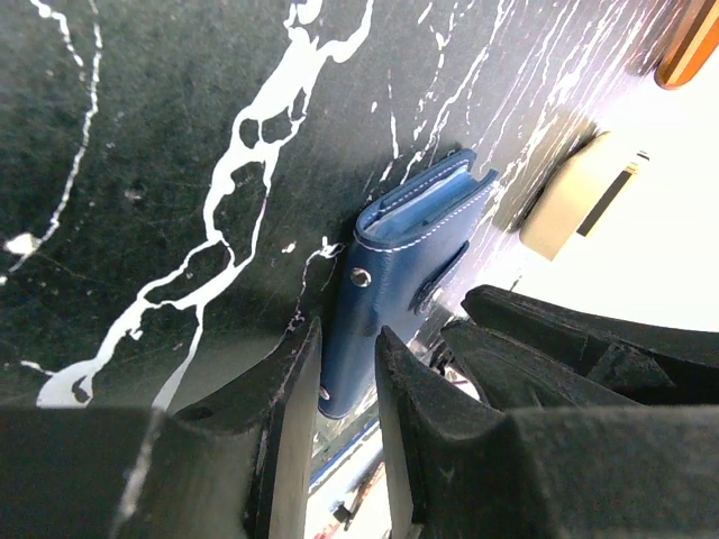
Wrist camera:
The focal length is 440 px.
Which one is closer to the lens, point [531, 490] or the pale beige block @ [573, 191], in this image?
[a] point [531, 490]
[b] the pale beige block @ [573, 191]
[a]
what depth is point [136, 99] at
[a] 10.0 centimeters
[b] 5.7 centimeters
[b]
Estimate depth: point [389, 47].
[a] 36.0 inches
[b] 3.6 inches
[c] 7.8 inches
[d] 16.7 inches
[b]
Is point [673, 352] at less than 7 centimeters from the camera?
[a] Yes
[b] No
[b]
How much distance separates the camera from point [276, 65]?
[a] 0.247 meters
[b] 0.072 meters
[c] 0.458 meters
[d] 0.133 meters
[b]
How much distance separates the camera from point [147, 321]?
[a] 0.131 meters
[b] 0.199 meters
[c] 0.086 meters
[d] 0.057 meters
[c]
